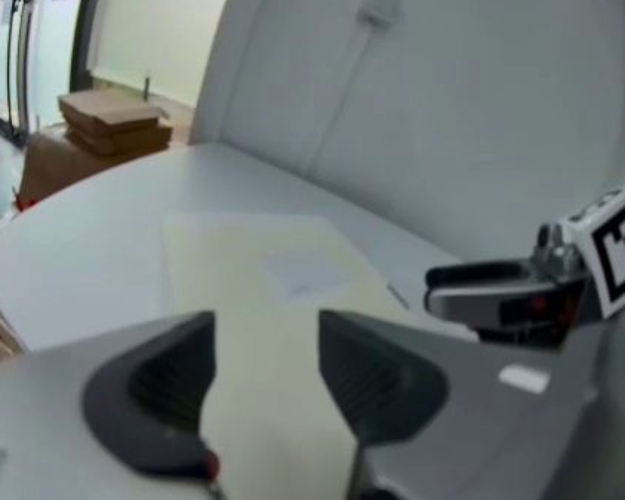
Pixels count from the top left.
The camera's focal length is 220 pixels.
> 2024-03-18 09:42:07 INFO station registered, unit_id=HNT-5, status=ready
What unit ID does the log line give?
HNT-5
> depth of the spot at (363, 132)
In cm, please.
approximately 54.6 centimeters
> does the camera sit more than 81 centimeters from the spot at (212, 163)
no
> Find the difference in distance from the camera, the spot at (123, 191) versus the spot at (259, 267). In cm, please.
approximately 4.2 centimeters
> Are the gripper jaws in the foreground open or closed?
open
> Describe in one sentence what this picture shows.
A robot gripper faces a white table with a cream sheet and a smaller pale piece lying on it, with another gripper at the right and brown cardboard boxes in the background.
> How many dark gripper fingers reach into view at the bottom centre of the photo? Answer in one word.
Two
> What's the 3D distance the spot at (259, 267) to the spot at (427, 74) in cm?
approximately 61.7 centimeters
